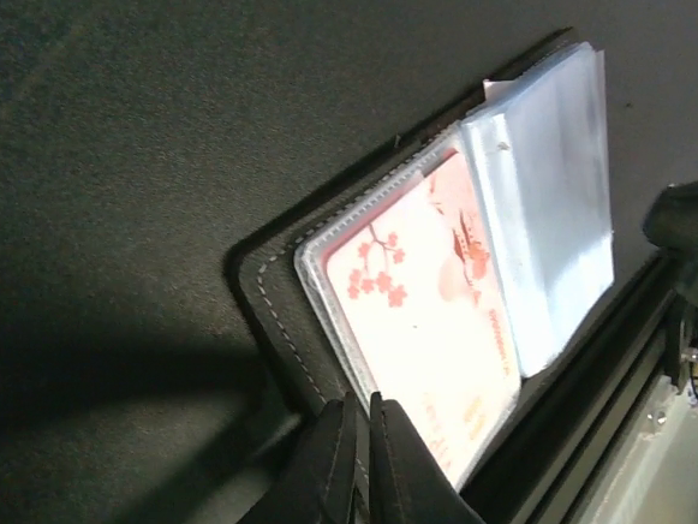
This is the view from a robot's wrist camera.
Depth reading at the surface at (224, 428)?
About 9.2cm.
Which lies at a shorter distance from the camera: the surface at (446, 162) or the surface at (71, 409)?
The surface at (71, 409) is the nearer one.
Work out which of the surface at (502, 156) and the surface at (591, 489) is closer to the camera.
The closer one is the surface at (502, 156).
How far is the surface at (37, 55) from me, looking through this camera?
The surface at (37, 55) sits about 6.5cm away.
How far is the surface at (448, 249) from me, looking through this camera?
Roughly 12.3cm.
